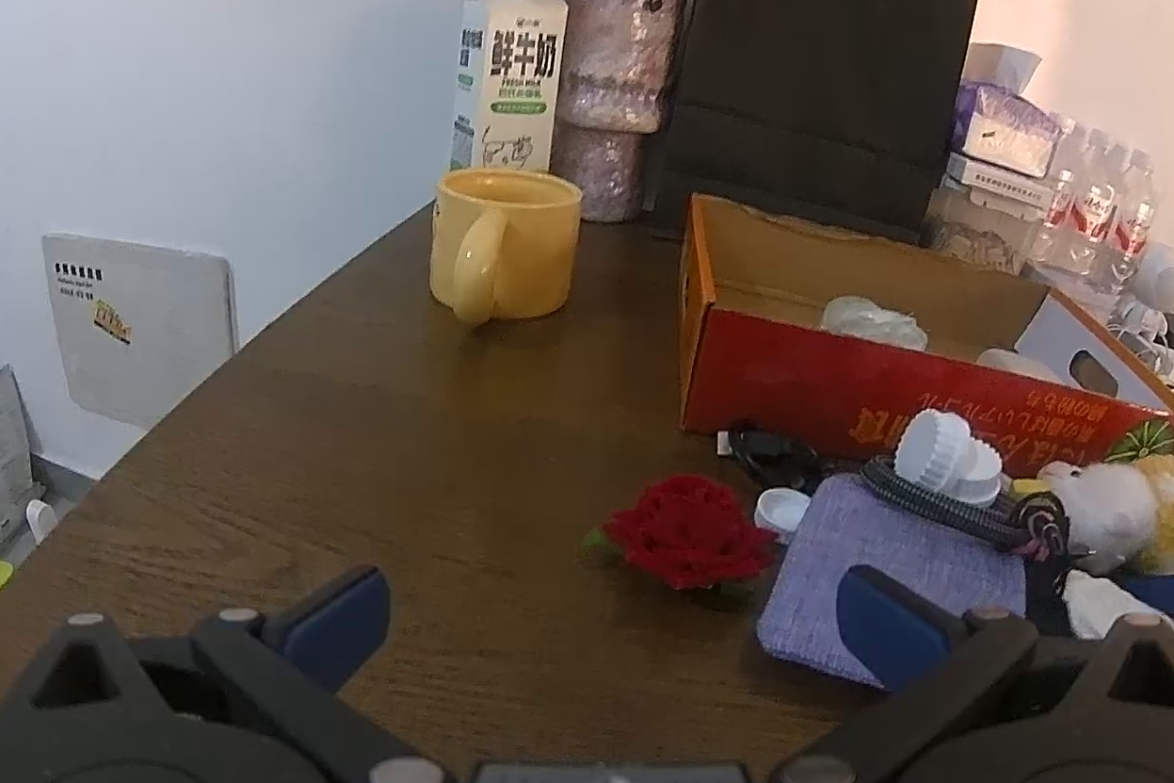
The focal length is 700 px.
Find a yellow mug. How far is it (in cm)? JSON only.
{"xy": [504, 242], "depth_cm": 41.3}
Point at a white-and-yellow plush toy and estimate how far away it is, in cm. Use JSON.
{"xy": [1139, 506], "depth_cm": 27.6}
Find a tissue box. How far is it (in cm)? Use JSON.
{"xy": [1003, 120], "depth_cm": 53.8}
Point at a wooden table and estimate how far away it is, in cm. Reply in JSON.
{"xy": [433, 449], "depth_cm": 31.8}
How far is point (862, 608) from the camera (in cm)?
12.3
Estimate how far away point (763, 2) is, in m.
0.549
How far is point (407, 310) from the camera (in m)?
0.439
